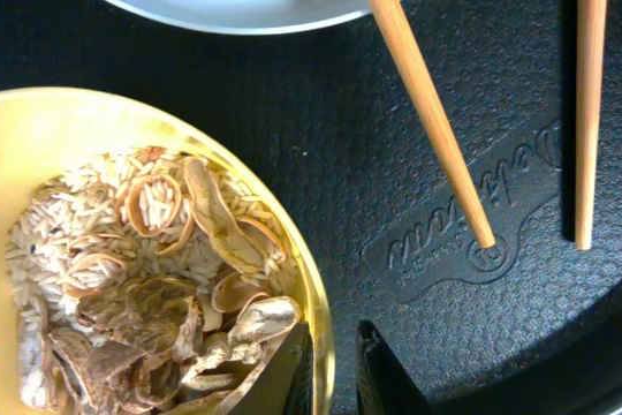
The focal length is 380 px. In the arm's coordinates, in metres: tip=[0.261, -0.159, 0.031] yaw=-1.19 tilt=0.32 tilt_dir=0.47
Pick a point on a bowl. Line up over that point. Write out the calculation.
Bowl: pixel (38, 127)
Spot straight below the gripper: (338, 287)
Error right in the image ≈ -0.084 m
Error up in the image ≈ 0.054 m
Image right, in the arm's axes = (cos(yaw), sin(yaw)) = (cos(-1.19), sin(-1.19)) = (0.372, -0.928)
Image up, in the arm's axes = (-sin(yaw), cos(yaw)) = (0.928, 0.372)
Move = error right × image right + error up × image up = -0.084 × (0.372, -0.928) + 0.054 × (0.928, 0.372) = (0.019, 0.098) m
Goal = tip + move = (0.261, -0.159) + (0.019, 0.098) = (0.280, -0.061) m
Distance to move = √(0.019² + 0.098²) = 0.100 m
Lined up before the move (within 0.02 m)? 0.100 ≥ 0.02, so no
